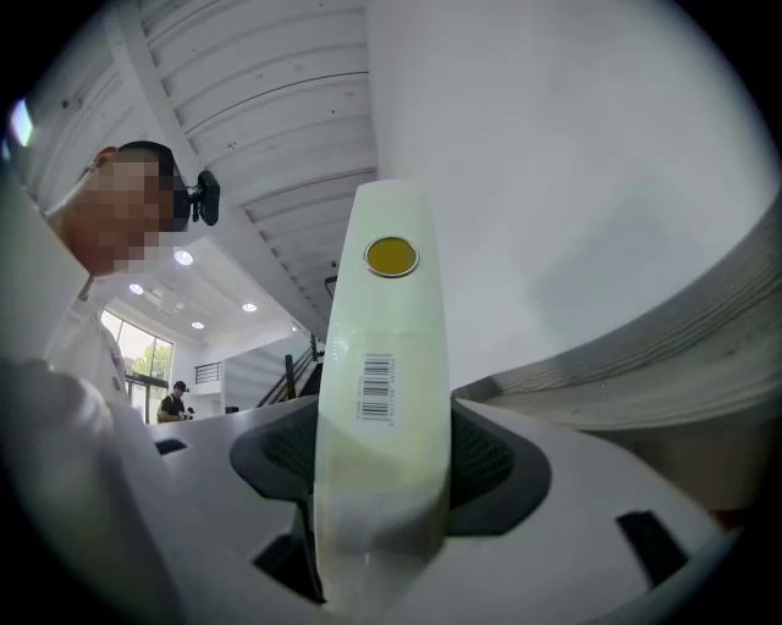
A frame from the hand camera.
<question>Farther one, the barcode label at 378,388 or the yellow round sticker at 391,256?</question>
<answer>yellow round sticker</answer>
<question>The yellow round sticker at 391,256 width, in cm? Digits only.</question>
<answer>3.1</answer>
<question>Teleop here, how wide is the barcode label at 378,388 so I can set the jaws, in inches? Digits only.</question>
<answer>0.6</answer>
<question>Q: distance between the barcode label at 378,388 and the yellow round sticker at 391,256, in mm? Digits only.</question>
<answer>69</answer>
